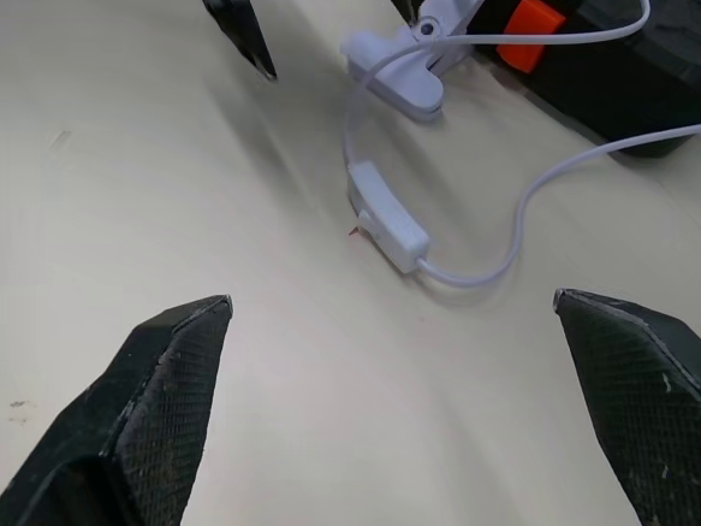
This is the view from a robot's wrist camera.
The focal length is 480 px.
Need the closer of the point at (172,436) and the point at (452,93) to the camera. The point at (172,436).
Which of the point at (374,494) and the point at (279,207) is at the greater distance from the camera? The point at (279,207).
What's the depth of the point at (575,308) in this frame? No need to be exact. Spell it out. Ten centimetres.
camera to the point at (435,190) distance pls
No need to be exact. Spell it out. Twenty-seven centimetres.
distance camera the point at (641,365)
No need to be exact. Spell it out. Seven centimetres.
